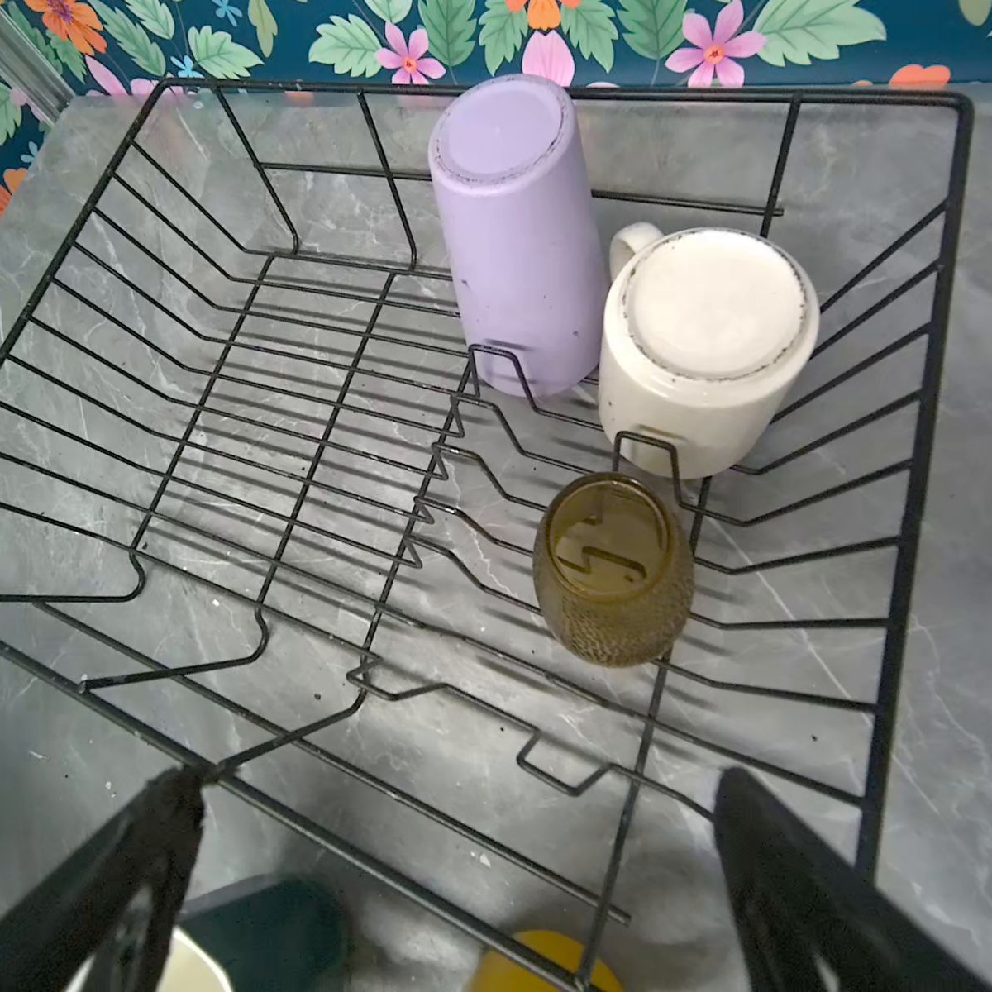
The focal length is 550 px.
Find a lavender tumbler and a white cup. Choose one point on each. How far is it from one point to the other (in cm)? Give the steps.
Lavender tumbler: pixel (507, 167), depth ≈ 21.4 cm
White cup: pixel (712, 304), depth ≈ 22.6 cm
Difference across the image ≈ 9.6 cm
Depth difference = 22.6 - 21.4 = 1.2 cm
Total distance = √(difference across the image² + depth difference²) = √(9.6² + 1.2²) = 9.7 cm
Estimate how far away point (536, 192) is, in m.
0.21
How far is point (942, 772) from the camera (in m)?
0.24
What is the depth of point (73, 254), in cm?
53.6
